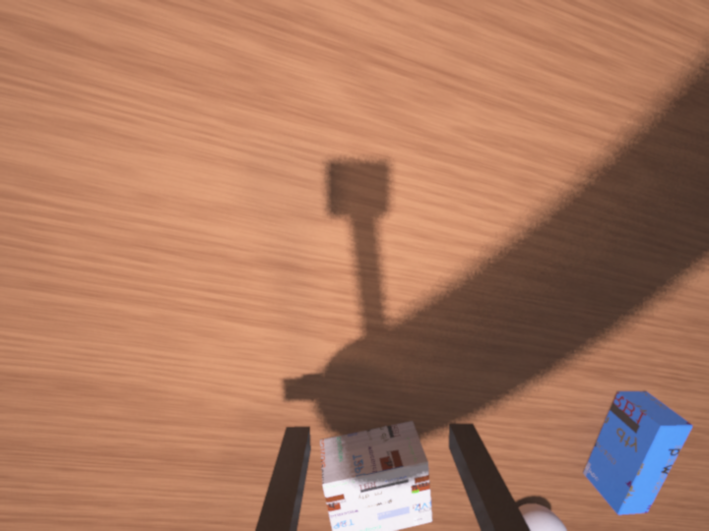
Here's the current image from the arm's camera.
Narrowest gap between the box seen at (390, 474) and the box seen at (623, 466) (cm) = 14.5
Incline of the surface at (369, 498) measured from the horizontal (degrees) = 0
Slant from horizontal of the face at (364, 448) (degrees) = 90
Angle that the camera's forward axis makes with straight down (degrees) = 21
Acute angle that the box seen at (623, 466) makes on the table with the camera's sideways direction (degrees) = 84
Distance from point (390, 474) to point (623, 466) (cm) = 18.1
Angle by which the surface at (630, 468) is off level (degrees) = 90
